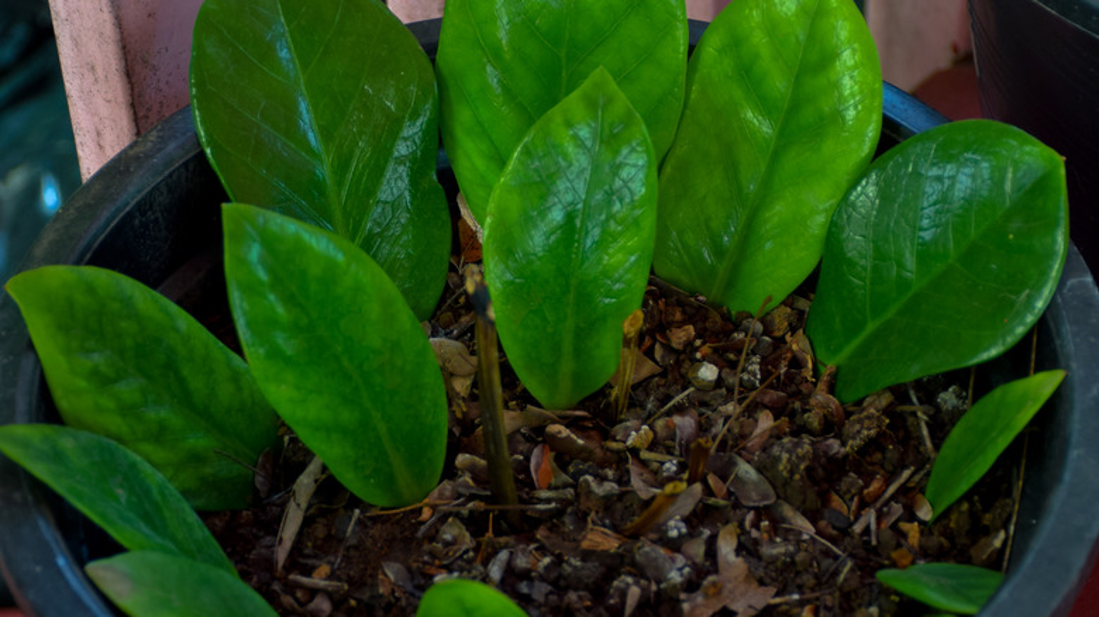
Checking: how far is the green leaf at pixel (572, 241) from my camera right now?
Approx. 0.369 metres
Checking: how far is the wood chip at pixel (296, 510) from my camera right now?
Approx. 0.379 metres
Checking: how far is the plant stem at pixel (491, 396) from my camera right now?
Approx. 0.330 metres
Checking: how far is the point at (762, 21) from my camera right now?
Approx. 0.393 metres
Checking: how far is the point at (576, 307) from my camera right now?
Approx. 0.376 metres
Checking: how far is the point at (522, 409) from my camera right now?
Approx. 0.400 metres
